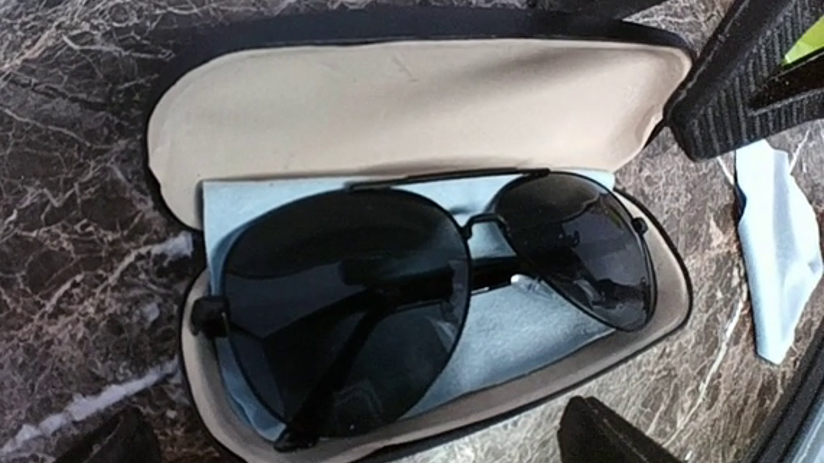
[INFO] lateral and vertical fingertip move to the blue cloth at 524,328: right by 0.043 m, up by 0.002 m
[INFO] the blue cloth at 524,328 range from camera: 0.119 m
